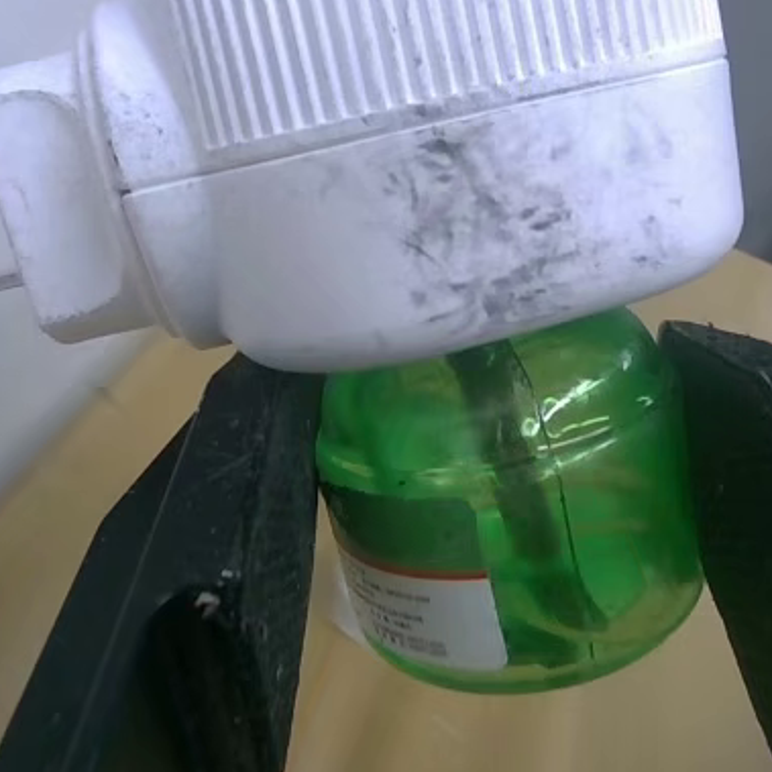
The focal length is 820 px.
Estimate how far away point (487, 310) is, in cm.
6.5
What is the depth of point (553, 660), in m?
0.081
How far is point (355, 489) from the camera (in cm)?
7.9
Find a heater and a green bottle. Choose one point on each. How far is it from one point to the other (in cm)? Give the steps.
Heater: at (412, 84), depth ≈ 6.1 cm
Green bottle: at (502, 504), depth ≈ 7.7 cm
Difference in the image plane ≈ 3.7 cm
Depth difference = 7.7 − 6.1 = 1.6 cm
Total distance = √(difference in the image plane² + depth difference²) = √(3.7² + 1.6²) = 4.0 cm
